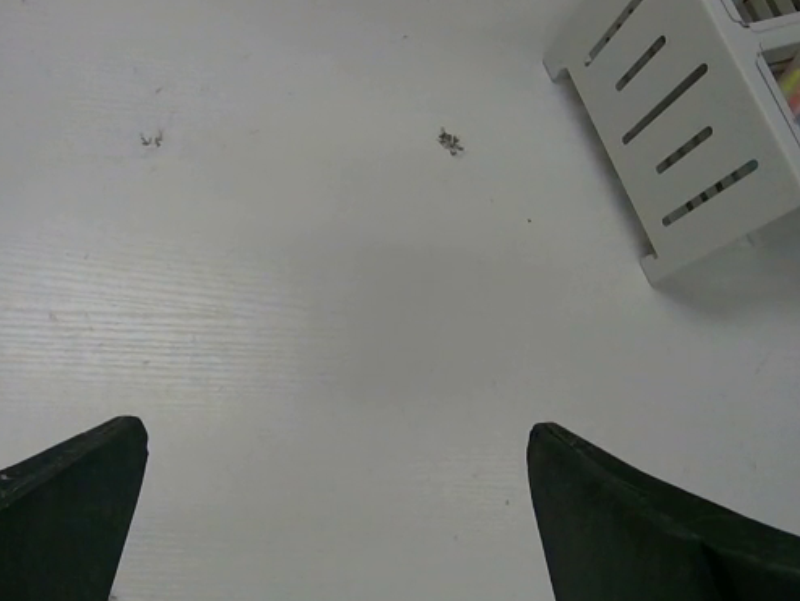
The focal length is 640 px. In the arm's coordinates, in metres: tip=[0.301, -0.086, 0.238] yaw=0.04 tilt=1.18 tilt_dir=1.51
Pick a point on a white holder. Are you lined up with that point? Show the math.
White holder: pixel (671, 62)
Going straight down, the gripper lands at: (262, 496)
Gap right in the picture ≈ 0.222 m
Gap up in the picture ≈ 0.246 m
Picture right, in the arm's axes = (cos(yaw), sin(yaw)) = (cos(0.04), sin(0.04)) = (0.999, 0.040)
Picture up, in the arm's axes = (-sin(yaw), cos(yaw)) = (-0.040, 0.999)
Move = gap right * picture right + gap up * picture up = 0.222 * (0.999, 0.040) + 0.246 * (-0.040, 0.999) = (0.212, 0.255) m
New position = tip + move = (0.301, -0.086) + (0.212, 0.255) = (0.513, 0.169) m
Length of the move = sqrt(0.212^2 + 0.255^2) = 0.332 m
Lined up (within 0.02 m)? 0.332 >= 0.02, so no
